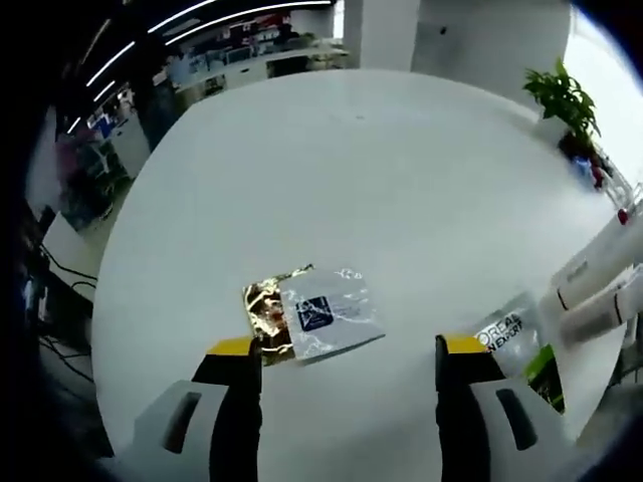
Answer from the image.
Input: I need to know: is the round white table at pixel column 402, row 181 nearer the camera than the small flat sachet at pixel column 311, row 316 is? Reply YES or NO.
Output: NO
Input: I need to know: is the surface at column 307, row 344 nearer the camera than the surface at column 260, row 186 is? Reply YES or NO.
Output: YES
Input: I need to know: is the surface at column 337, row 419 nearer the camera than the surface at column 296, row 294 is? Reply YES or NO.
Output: YES
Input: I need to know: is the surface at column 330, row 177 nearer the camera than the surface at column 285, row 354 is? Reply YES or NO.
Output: NO
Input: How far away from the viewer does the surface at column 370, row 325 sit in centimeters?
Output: 14.3cm
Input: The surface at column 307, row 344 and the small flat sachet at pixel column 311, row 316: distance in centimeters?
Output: 2.1cm
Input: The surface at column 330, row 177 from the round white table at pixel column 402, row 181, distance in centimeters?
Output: 8.3cm
